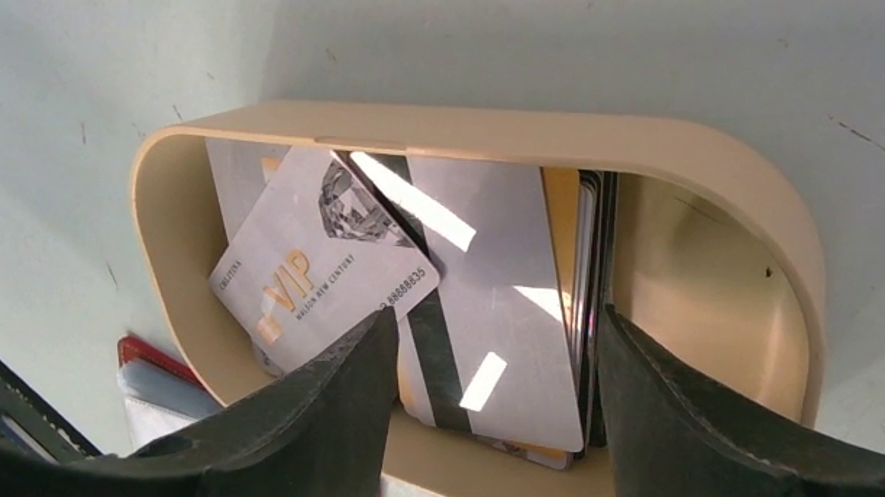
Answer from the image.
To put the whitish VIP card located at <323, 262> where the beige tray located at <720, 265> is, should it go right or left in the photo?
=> right
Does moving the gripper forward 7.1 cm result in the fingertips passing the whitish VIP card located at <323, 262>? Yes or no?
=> yes
